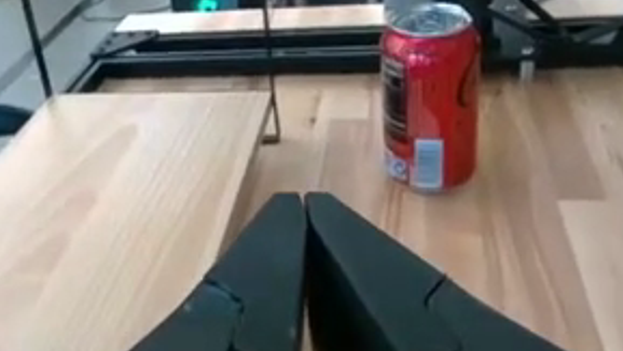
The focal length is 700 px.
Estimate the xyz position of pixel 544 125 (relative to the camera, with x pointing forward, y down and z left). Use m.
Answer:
(0.576, -0.041, -0.184)

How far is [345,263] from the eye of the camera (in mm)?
82

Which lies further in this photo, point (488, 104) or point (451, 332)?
point (488, 104)

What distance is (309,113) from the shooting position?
0.623 meters

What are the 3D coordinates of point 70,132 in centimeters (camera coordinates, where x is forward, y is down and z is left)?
(53.2, -3.3, 18.9)

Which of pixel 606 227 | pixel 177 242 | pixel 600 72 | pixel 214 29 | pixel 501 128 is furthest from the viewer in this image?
pixel 214 29

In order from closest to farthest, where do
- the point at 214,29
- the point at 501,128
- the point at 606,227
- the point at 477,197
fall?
1. the point at 606,227
2. the point at 477,197
3. the point at 501,128
4. the point at 214,29

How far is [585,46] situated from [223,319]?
649 millimetres

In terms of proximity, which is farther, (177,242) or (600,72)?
(600,72)

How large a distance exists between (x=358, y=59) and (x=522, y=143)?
0.627ft

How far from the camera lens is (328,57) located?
683 millimetres

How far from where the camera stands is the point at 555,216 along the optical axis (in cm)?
48.1

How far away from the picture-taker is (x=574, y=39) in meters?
0.653

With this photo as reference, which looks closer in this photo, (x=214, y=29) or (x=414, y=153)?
(x=414, y=153)

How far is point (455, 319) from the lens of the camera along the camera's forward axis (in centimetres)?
6.9

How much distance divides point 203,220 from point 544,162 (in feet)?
0.861

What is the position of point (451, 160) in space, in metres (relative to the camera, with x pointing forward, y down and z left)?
(0.491, -0.011, -0.095)

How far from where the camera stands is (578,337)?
39.5 centimetres

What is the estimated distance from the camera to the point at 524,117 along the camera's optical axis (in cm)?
59.1

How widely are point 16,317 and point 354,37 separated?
1.516 feet

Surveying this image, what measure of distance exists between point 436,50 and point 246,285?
0.393m

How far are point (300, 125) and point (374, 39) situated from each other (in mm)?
164

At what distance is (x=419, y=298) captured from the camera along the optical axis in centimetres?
7.3
